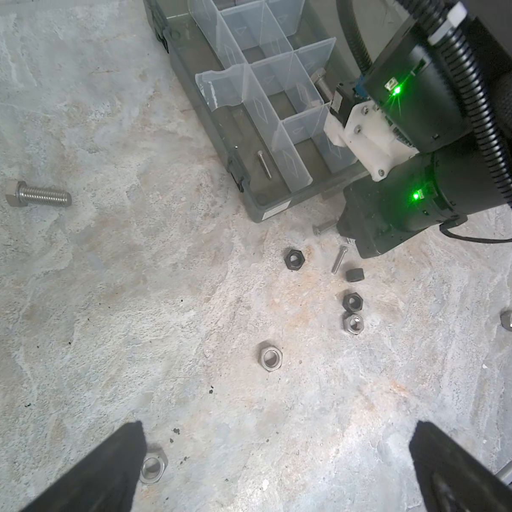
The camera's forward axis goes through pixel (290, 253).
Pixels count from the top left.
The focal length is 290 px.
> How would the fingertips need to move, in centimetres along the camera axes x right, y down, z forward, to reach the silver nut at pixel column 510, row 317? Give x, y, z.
[31.1, 0.8, 29.3]
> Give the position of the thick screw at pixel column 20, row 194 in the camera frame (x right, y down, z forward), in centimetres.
[-24.8, -6.8, 27.5]
